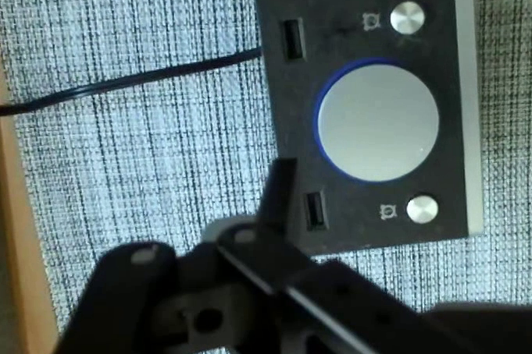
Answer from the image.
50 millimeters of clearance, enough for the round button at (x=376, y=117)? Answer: yep
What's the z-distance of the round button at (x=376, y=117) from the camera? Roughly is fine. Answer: ~18 centimeters
